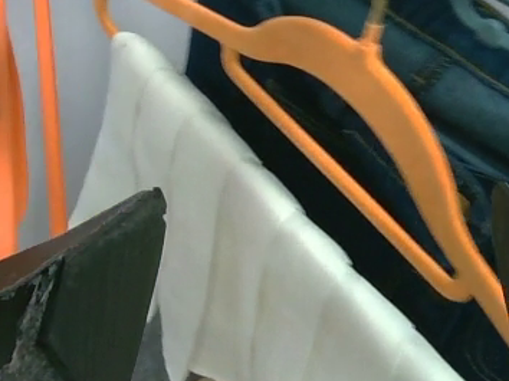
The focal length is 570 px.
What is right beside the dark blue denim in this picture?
An orange hanger is next to the dark blue denim.
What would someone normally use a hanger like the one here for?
Hanging up clothes
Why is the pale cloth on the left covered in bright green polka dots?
It has no polka dots; it's plain whitish.
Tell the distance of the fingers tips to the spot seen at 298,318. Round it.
My estimate: 6 inches.
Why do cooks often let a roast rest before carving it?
So it keeps more of its juices
